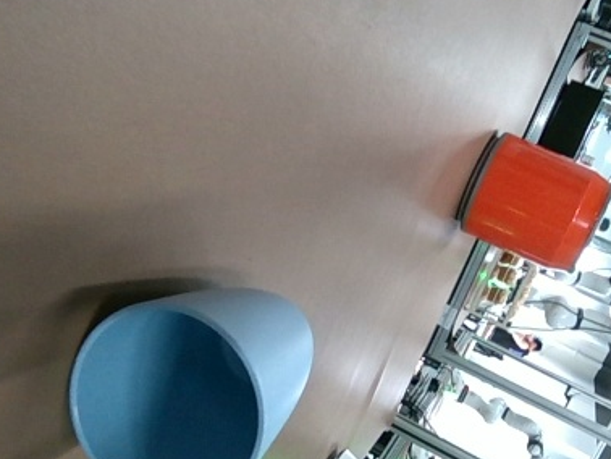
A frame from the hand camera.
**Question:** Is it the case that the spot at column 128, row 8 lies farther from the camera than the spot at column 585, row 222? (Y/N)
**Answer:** N

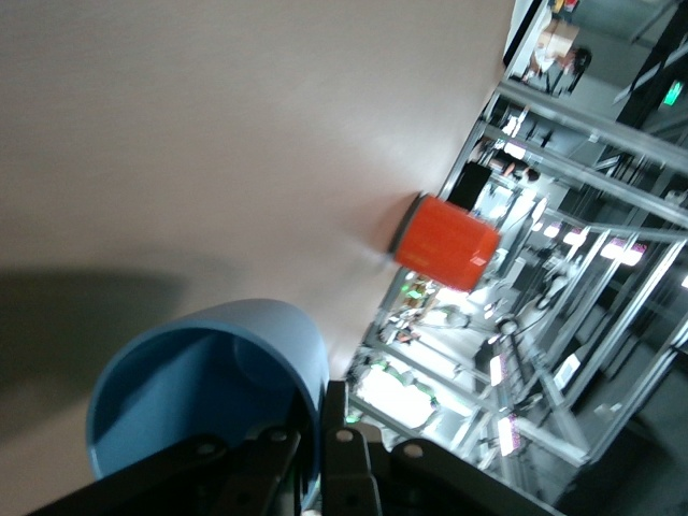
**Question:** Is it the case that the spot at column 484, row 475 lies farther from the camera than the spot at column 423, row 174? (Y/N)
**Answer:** N

